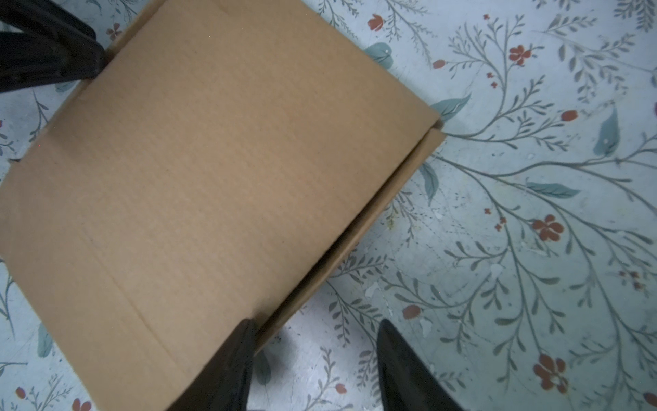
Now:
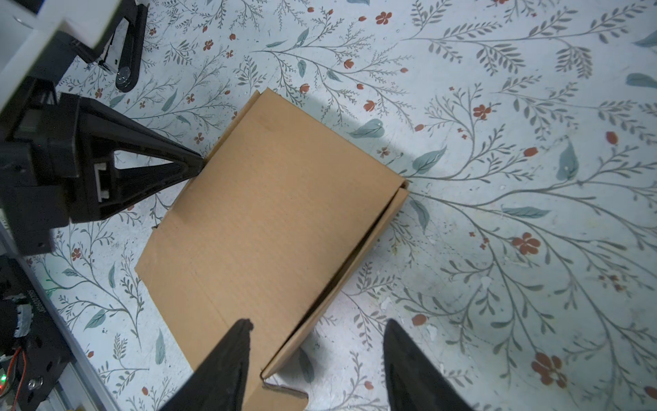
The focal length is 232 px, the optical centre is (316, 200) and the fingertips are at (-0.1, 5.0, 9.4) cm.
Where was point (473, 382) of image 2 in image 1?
[466, 386]
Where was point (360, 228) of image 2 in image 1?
[368, 186]
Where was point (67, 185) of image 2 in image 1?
out of view
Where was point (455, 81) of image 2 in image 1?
[492, 7]
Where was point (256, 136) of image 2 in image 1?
[203, 21]
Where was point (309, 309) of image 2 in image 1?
[283, 301]
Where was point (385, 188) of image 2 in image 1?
[410, 127]
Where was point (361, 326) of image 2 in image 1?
[338, 317]
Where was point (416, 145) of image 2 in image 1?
[432, 86]
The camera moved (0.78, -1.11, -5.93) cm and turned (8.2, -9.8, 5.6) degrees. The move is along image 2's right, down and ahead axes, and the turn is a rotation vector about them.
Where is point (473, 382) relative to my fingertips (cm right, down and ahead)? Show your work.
Same point in image 1: (466, 386)
Lens distortion: small
Without the rotation = (466, 386) rotated by (-8.2, 9.8, -5.6) degrees = (588, 464)
Disparity in x = 588 - 473 = 115 px
Pixels from centre = 588 - 316 = 272 px
Depth = (focal length · move right - pixels from centre · move ahead) / disparity = (232 · 0.78 - 272 · (-5.93)) / 115 = (180.96 - (-1612.96)) / 115 = 1793.92 / 115 = 15.6 cm
Right of the camera ≈ 10.6 cm
Down from the camera ≈ 11.6 cm
Offset = (right, down, depth) - fingertips = (10.6, 11.6, 15.6) - (-0.1, 5.0, 9.4) = (10.7, 6.6, 6.2) cm
Between the fingers? no
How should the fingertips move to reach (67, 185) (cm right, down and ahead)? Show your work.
Same point in image 1: out of view, so can't triangulate
Depth by eye ≈ 14.3 cm
Right of the camera = (x - centre x) · depth / focal length = (67 - 316) · 14.3 / 232 = -15.3 cm
Down from the camera = (y - centre y) · depth / focal length = (185 - 200) · 14.3 / 232 = -0.9 cm
Offset = (right, down, depth) - fingertips = (-15.3, -0.9, 14.3) - (-0.1, 5.0, 9.4) = (-15.2, -5.9, 4.9) cm
Between the fingers? no
